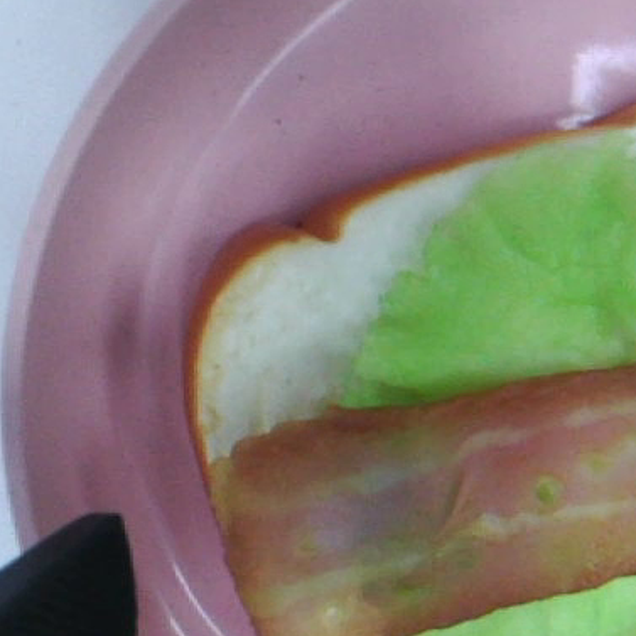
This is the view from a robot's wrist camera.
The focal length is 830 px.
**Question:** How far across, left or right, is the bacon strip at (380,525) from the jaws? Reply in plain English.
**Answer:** The left-right offset of the bacon strip with respect to the end effector is 0.01 meters left.

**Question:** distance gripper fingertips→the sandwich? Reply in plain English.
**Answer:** The gap between the jaw tips and the sandwich is about 0.04 meters.

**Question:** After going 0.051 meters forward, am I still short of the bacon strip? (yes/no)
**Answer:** no

